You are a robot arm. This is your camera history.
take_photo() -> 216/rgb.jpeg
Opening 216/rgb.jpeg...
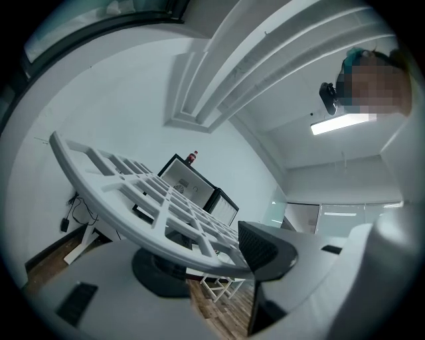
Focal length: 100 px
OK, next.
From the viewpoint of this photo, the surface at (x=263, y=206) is 1.87 metres away.
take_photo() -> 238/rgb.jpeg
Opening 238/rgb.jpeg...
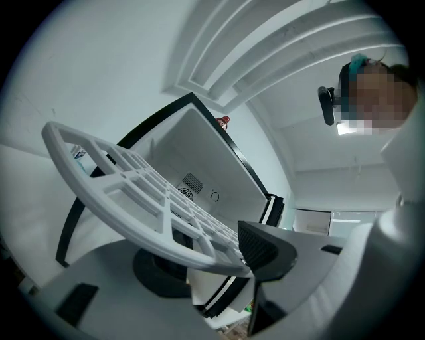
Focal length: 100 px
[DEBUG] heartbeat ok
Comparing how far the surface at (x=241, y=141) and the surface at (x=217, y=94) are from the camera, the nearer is the surface at (x=217, y=94).
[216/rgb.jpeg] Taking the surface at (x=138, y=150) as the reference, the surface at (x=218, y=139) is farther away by 0.59 metres.
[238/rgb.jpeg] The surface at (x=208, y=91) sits 0.88 metres from the camera.
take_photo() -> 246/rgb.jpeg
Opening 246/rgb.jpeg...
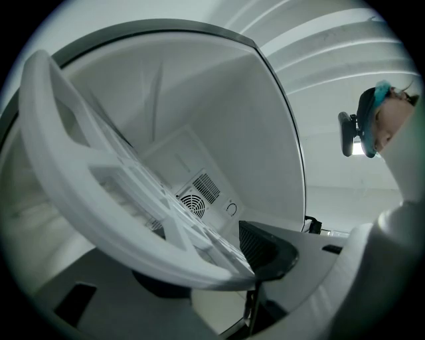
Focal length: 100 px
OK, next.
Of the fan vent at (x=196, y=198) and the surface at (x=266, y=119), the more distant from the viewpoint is the fan vent at (x=196, y=198).
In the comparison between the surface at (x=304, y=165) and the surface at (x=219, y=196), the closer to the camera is the surface at (x=304, y=165).
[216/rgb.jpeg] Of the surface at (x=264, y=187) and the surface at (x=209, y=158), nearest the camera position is the surface at (x=209, y=158).
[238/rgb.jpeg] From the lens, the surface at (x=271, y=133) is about 1.59 metres away.
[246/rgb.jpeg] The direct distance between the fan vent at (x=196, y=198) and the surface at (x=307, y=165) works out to 0.25 metres.
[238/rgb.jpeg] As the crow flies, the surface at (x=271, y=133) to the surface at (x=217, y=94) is 1.24 metres.
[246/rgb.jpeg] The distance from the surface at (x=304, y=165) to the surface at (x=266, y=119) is 0.10 metres.
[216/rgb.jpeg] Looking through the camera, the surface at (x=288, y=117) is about 1.46 metres away.
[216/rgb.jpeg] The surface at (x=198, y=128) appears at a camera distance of 1.37 metres.
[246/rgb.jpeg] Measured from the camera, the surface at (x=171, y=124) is 0.15 metres away.
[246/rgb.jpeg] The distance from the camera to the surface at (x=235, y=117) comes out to 0.14 metres.
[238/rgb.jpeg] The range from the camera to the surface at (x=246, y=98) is 0.76 metres.
